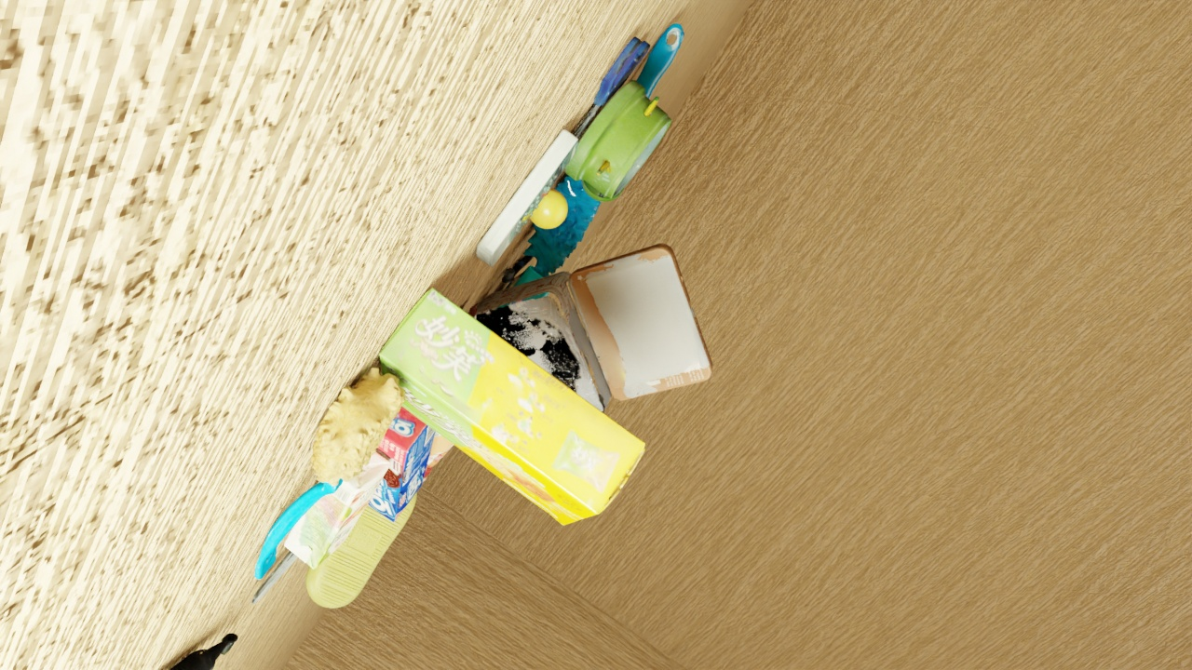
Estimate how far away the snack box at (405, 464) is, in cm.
85.9
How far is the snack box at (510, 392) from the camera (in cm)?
71.0
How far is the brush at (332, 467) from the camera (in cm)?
66.7
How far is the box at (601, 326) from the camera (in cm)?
103.4
